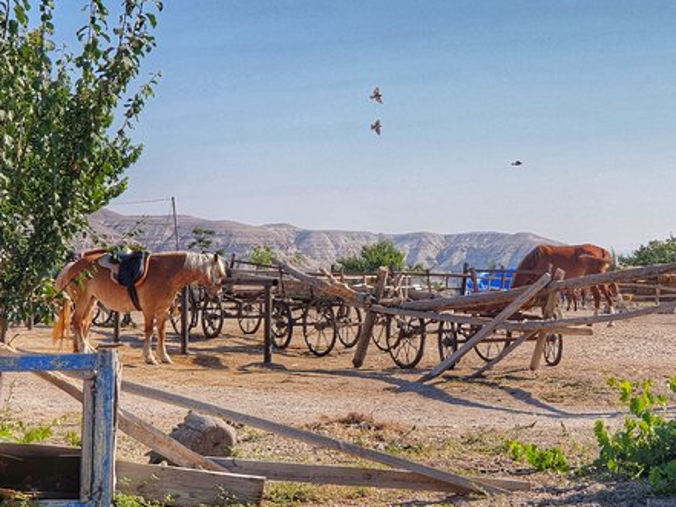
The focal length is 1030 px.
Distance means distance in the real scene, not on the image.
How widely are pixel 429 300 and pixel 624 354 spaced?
188 inches

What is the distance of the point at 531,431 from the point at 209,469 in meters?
4.14

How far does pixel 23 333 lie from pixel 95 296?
20.4 feet

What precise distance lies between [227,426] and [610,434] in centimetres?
392

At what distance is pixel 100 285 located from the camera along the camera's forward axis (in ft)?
54.9

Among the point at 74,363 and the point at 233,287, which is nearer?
the point at 74,363

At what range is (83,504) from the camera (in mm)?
6340

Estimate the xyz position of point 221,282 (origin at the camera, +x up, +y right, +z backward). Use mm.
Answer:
(-513, -2033, -18387)

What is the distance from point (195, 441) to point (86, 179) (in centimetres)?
232

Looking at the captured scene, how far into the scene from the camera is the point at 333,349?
20630 millimetres

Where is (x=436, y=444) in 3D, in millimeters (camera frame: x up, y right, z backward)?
(-1781, 910, -9531)

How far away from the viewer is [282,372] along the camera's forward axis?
53.8 ft

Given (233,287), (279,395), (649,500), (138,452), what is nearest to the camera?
(649,500)

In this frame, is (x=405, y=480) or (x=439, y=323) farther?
(x=439, y=323)

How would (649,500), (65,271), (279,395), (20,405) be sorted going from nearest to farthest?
(649,500) → (20,405) → (279,395) → (65,271)

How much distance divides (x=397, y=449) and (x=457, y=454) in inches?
23.0

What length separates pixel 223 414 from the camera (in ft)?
23.8

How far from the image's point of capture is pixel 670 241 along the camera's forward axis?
48885 millimetres

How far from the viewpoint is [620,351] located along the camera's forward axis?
62.0ft

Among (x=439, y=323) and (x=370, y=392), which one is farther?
(x=439, y=323)

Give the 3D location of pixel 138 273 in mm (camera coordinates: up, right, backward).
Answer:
(-312, -3088, -16430)

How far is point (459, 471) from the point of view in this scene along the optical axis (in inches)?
325

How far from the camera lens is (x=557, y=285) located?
1497 cm
